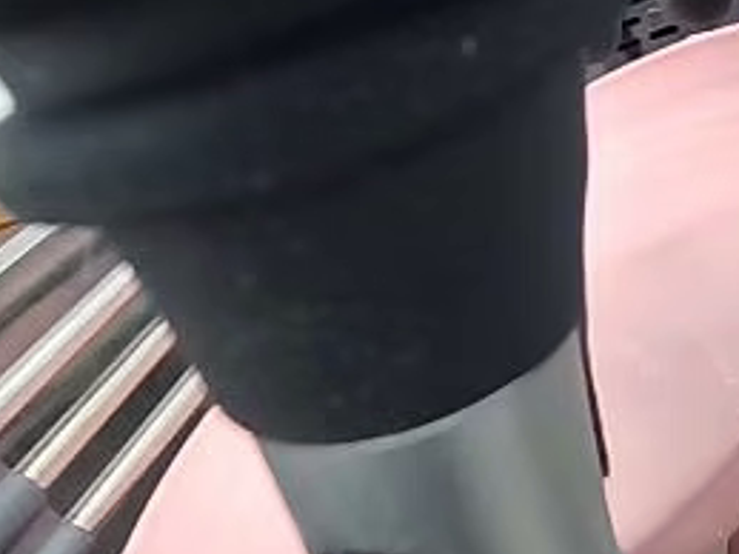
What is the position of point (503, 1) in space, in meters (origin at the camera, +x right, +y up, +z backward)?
(0.008, 0.016, -0.050)

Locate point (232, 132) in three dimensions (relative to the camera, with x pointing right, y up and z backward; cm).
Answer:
(-0.7, 0.8, -4.8)

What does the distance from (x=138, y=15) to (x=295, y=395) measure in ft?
0.086

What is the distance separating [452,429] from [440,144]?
0.069ft

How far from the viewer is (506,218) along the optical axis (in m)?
0.054

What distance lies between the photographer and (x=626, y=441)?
0.163 m

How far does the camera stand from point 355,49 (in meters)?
0.049

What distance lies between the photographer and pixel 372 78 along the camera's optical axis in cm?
4.9

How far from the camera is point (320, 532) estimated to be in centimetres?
6.7

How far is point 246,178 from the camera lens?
49 mm

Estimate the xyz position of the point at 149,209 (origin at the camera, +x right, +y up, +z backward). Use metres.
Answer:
(-0.012, 0.004, -0.051)

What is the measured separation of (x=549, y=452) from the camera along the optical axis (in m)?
0.065

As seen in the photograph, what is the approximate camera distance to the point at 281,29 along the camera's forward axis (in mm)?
48

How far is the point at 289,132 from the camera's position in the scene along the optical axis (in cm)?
4.9

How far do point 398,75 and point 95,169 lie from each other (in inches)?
0.67
